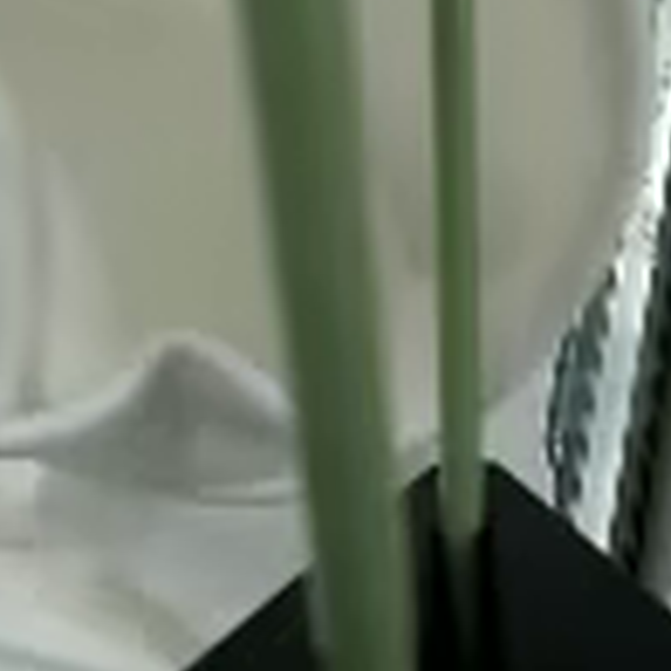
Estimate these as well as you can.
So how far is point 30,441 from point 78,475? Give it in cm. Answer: 1.3 cm.
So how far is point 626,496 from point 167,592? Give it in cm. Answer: 9.5 cm.
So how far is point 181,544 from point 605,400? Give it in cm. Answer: 9.2 cm.
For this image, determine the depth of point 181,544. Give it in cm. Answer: 28.2 cm.
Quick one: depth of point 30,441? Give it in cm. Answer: 26.8 cm.
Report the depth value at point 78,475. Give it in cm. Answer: 27.8 cm.
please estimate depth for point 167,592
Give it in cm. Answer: 28.1 cm.
